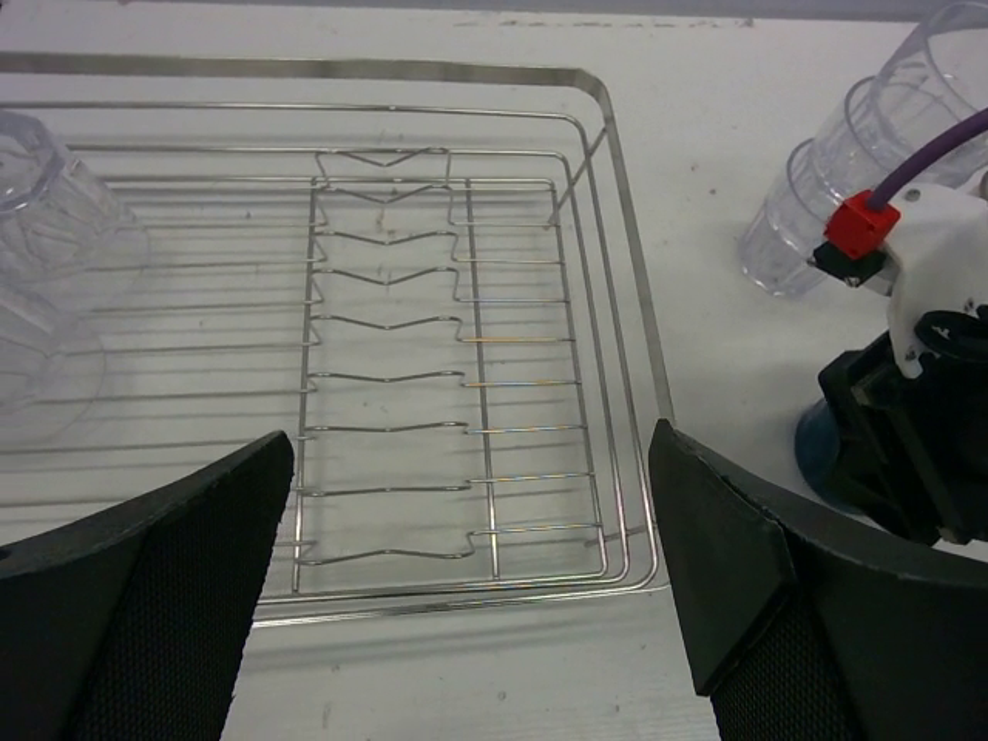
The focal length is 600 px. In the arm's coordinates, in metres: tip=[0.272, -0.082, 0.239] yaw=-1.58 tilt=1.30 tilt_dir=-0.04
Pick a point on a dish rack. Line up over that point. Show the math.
Dish rack: at (395, 277)
Spot straight below the gripper: (449, 587)
Error right in the picture ≈ -0.045 m
Error up in the picture ≈ 0.207 m
Picture right, in the arm's axes = (cos(yaw), sin(yaw)) = (cos(-1.58), sin(-1.58)) = (-0.009, -1.000)
Picture up, in the arm's axes = (-sin(yaw), cos(yaw)) = (1.000, -0.009)
Move = error right × picture right + error up × picture up = -0.045 × (-0.009, -1.000) + 0.207 × (1.000, -0.009) = (0.207, 0.043) m
Goal = tip + move = (0.272, -0.082) + (0.207, 0.043) = (0.479, -0.039) m
Distance to move = √(0.207² + 0.043²) = 0.211 m
Already lined up (within 0.02 m)? 0.211 ≥ 0.02, so no
